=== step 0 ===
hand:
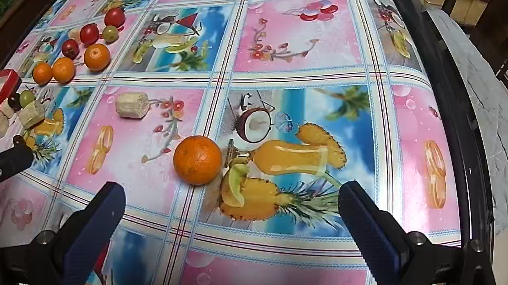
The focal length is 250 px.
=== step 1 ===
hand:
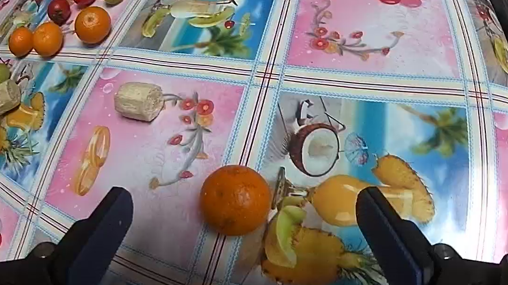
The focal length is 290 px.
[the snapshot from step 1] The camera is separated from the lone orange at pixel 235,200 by 12 centimetres.
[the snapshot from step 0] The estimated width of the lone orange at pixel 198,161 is 3 centimetres.
